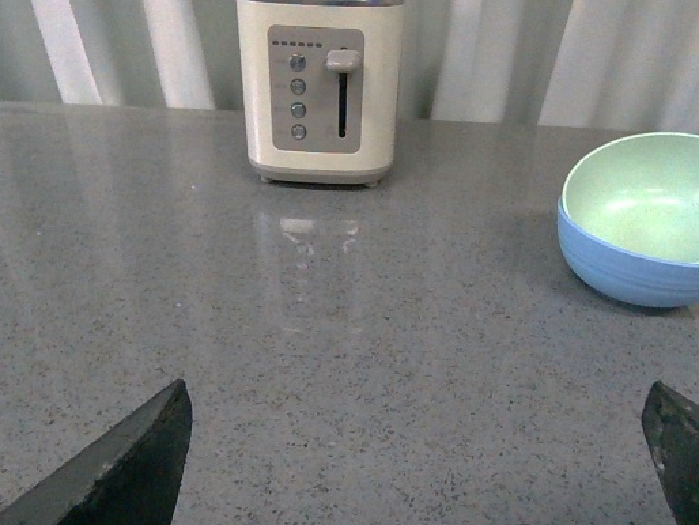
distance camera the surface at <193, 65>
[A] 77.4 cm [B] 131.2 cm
A
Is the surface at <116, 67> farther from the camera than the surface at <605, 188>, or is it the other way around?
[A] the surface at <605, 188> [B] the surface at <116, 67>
B
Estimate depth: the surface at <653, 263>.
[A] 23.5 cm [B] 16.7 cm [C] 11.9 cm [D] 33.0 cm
D
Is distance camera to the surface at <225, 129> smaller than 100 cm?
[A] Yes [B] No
A
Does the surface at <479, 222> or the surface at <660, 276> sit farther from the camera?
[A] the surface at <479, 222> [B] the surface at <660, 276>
A
